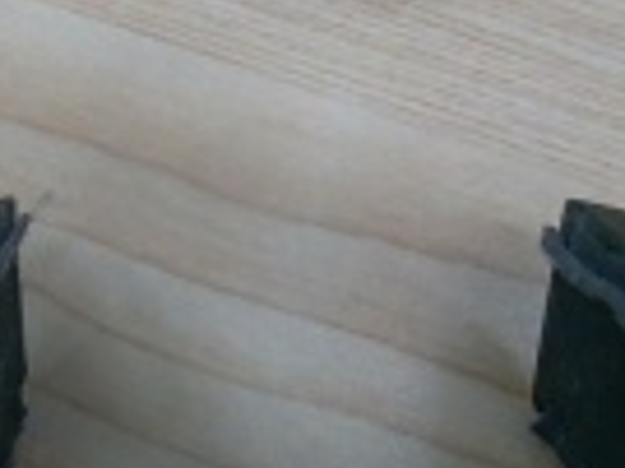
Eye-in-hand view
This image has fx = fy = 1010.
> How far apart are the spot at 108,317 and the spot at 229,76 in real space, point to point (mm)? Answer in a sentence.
The distance separating the spot at 108,317 and the spot at 229,76 is roughly 38 mm.
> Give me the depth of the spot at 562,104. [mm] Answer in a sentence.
Relative to the camera, the spot at 562,104 sits at a depth of 138 mm.
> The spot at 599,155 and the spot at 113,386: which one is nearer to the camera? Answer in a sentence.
Comparing how far the spot at 599,155 and the spot at 113,386 are from the camera, the nearer is the spot at 113,386.
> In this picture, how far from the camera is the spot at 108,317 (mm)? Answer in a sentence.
The image puts the spot at 108,317 at a depth of 115 mm.
